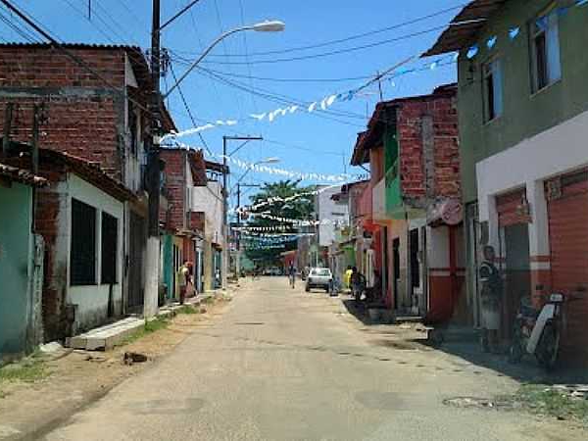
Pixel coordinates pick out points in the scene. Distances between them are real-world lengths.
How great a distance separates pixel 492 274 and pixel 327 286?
37789 millimetres

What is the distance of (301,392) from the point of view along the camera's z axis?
31.5ft

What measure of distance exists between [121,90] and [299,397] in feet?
44.3

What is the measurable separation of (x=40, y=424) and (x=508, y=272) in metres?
9.61

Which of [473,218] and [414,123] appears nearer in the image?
[473,218]

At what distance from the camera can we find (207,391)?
9.82 meters

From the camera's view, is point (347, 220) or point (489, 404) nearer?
point (489, 404)

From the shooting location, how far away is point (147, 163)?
903 inches

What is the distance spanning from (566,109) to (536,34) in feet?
7.05

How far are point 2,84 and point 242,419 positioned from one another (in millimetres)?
15835

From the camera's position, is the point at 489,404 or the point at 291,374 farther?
the point at 291,374

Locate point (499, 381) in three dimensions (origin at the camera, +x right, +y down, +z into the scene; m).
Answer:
(2.88, 2.26, 10.54)

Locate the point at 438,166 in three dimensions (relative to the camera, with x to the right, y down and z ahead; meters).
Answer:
(4.09, -1.54, 21.24)

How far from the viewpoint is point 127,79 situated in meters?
21.4

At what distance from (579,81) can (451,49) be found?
6.22m

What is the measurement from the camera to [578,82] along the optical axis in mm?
10931

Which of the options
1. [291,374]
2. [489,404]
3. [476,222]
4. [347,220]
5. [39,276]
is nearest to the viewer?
[489,404]

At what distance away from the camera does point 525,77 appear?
13.2 m

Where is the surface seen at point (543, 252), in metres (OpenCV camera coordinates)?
(4.21, 0.54, 12.68)

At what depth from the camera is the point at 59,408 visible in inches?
358

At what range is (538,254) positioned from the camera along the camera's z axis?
41.8 ft

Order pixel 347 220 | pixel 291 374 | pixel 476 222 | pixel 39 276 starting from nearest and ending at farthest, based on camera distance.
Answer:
pixel 291 374, pixel 39 276, pixel 476 222, pixel 347 220

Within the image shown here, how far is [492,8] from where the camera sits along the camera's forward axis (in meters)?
14.2
